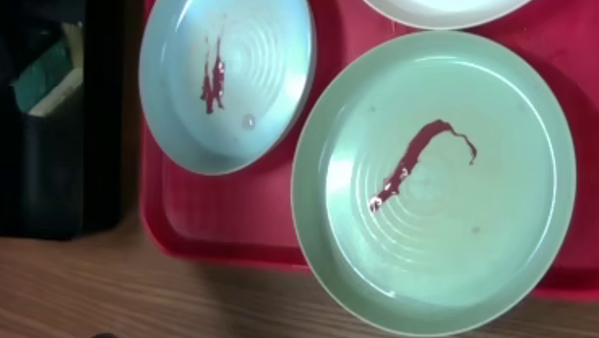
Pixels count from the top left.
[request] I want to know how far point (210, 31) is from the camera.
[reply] 17.9 in.
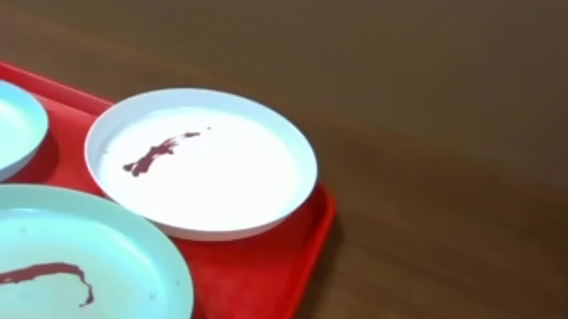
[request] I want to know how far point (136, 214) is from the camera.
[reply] 14.3 in.
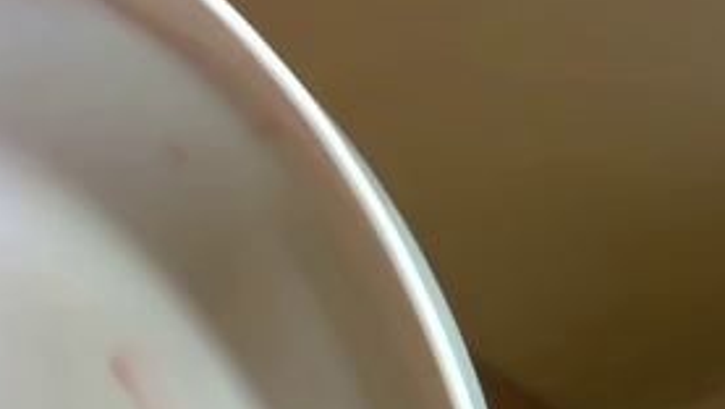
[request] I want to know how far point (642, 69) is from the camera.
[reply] 20.3 in.
